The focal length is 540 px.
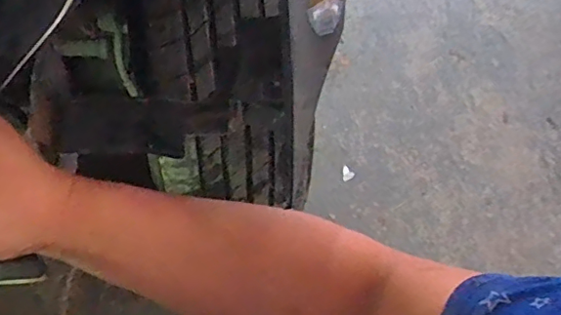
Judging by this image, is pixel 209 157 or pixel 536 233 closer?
pixel 209 157

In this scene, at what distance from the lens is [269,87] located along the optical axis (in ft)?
1.843

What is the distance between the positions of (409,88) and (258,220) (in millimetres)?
833

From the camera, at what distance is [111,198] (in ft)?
1.013

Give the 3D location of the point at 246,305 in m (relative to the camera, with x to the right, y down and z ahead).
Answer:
(-0.021, 0.093, 0.342)

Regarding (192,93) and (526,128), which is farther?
(526,128)

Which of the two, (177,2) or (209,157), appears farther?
(209,157)

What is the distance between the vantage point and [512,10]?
1.236 metres

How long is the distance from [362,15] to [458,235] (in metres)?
0.513

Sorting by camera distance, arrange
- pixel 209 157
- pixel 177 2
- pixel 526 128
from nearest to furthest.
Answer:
1. pixel 177 2
2. pixel 209 157
3. pixel 526 128

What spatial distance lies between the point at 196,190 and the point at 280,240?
0.256 metres

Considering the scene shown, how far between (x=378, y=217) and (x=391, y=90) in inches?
11.23

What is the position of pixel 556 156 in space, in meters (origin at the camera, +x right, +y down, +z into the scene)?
(0.543, -0.002, 1.065)

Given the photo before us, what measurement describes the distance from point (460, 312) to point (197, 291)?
155mm

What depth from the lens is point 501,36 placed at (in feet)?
3.943

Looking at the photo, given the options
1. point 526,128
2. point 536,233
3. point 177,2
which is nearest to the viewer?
point 177,2

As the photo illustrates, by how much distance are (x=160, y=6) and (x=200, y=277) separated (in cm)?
28.5

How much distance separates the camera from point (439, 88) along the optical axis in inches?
44.18

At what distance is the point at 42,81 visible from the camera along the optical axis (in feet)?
1.184

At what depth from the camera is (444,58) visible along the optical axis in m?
1.166

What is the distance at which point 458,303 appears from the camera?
30.8cm

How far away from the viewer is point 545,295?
0.948ft

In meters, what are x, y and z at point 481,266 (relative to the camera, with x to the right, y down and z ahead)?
(0.353, 0.192, 0.955)
